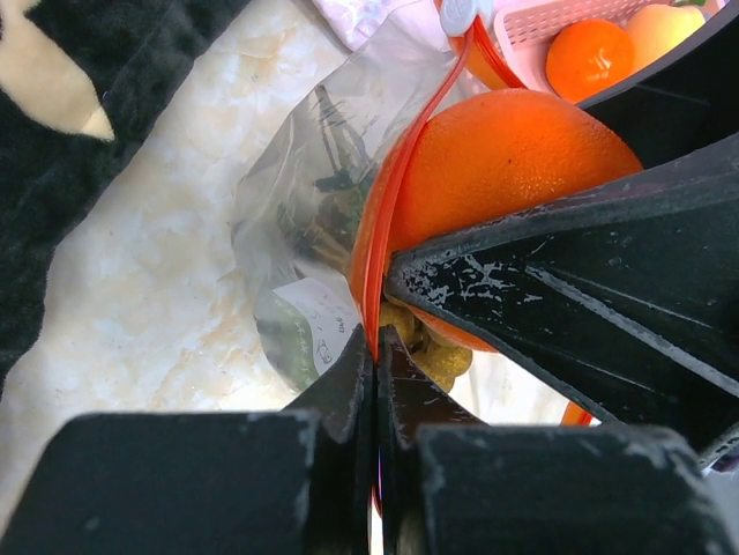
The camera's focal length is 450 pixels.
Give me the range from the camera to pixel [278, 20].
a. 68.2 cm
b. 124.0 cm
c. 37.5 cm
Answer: c
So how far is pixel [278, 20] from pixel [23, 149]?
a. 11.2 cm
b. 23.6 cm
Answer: b
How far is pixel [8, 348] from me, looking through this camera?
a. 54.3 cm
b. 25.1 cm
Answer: b
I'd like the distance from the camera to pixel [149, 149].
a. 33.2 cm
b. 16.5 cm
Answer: a
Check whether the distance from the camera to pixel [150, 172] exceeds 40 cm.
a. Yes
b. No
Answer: b
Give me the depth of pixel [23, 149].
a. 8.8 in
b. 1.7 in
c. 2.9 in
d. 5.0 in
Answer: a
